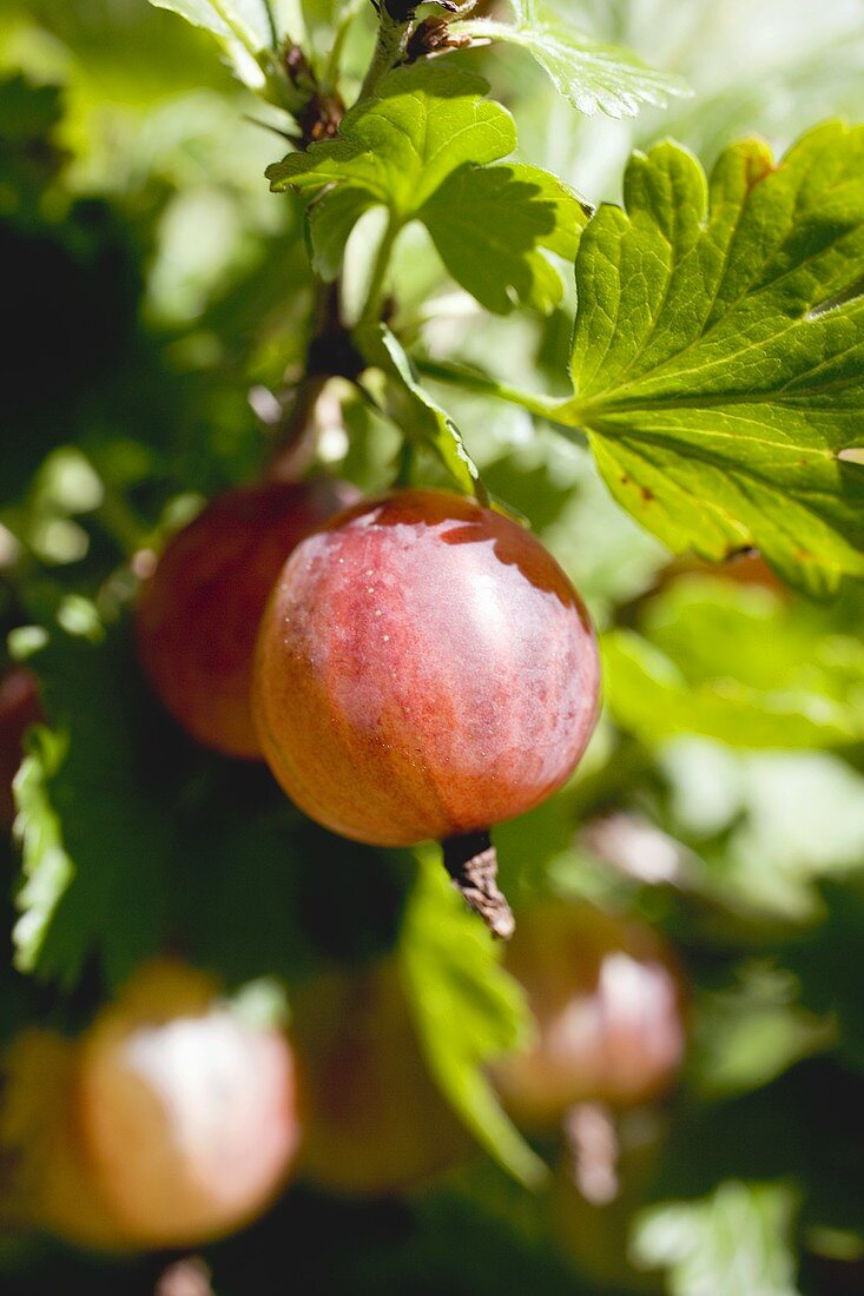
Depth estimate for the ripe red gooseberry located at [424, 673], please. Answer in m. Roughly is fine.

0.09 m

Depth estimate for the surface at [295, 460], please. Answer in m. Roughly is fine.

0.12 m

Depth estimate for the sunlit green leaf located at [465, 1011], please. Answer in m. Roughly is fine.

0.13 m

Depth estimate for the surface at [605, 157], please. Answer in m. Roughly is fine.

0.14 m

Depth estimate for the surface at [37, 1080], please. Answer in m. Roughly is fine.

0.14 m

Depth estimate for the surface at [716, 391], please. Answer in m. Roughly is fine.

0.10 m

